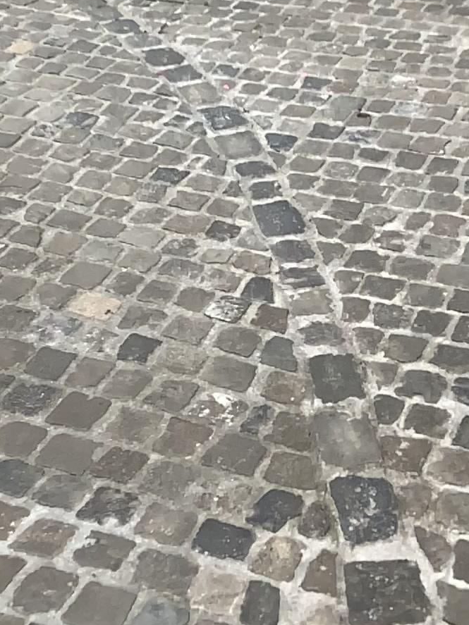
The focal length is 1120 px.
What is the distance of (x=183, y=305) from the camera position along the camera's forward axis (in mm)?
2554

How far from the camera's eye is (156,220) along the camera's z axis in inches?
113

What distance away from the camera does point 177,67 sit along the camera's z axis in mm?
3695

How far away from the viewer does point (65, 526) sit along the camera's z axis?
78.9 inches

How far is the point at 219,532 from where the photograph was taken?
1981 mm

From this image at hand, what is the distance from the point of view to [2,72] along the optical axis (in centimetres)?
365

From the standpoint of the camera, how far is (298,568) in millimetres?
1901

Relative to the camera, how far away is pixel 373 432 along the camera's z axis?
2173 mm

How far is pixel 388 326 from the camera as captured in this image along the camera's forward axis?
8.04 feet

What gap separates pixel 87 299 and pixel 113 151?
0.75 m

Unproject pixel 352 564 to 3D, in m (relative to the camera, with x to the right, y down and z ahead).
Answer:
(0.20, 0.41, 1.90)

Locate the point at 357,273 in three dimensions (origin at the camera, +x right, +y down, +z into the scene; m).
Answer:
(0.29, -0.09, 2.63)

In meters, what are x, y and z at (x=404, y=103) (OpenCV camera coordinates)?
(0.53, -0.64, 3.40)
